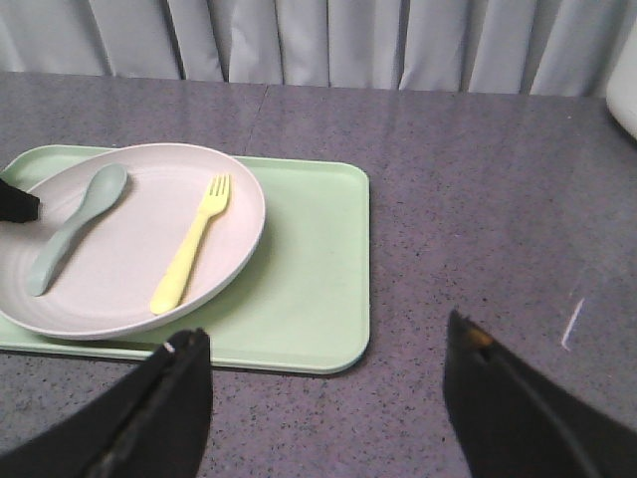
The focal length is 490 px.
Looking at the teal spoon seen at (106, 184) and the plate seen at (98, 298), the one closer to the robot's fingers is the plate.
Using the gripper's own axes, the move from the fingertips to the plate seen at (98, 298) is 17.6 cm to the left, 11.7 cm down and 24.5 cm forward.
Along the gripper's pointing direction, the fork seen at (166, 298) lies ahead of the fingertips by 24.5 cm.
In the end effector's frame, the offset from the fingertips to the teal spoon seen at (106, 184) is 20.8 cm to the left, 5.8 cm down and 36.4 cm forward.
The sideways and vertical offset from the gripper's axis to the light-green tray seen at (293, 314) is 2.2 cm to the left and 12.5 cm down.
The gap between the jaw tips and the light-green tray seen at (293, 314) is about 26.6 cm.
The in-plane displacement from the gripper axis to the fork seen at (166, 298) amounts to 12.2 cm to the left and 11.8 cm down.
